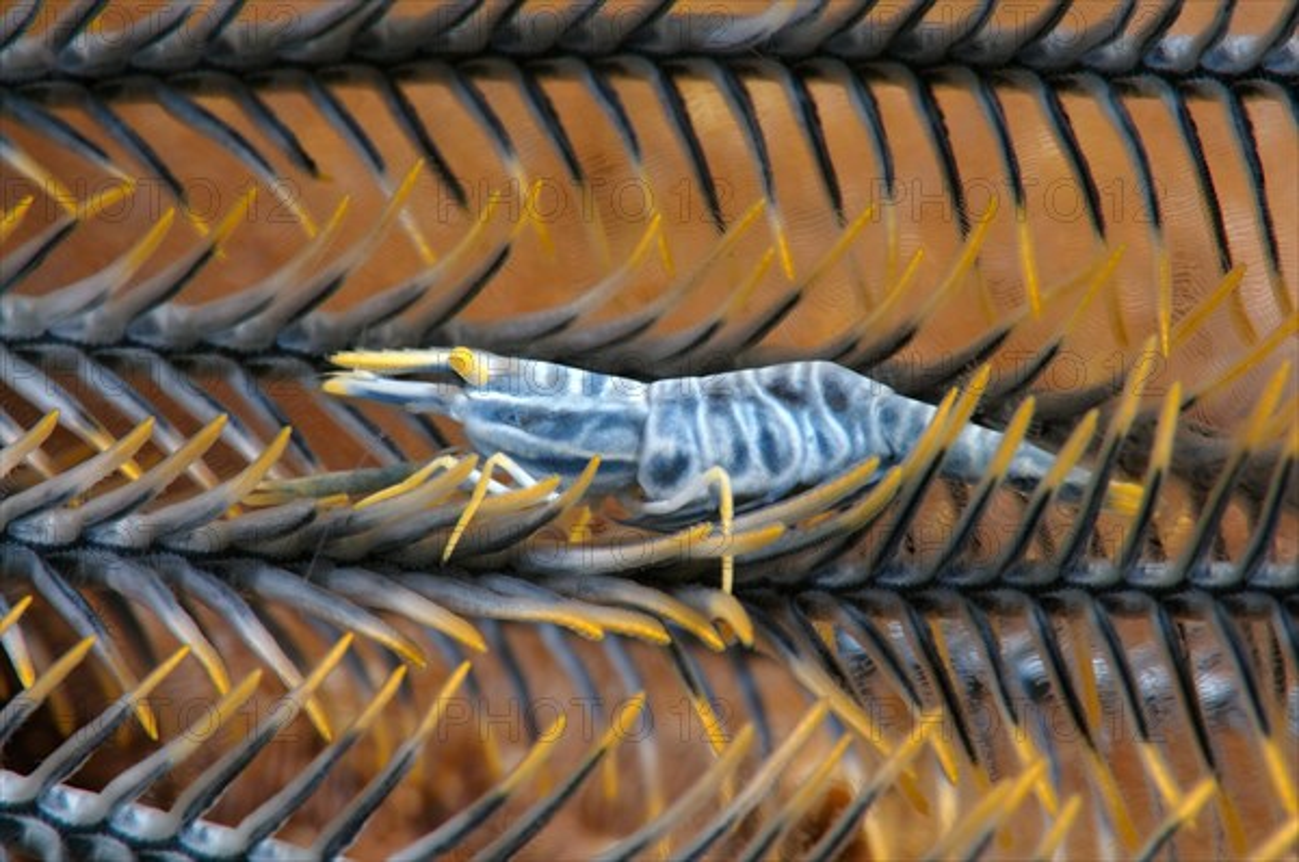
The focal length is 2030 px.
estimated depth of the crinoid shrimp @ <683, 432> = 2 in
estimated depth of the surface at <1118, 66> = 2 in
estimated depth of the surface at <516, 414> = 2 in
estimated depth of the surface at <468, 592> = 2 in
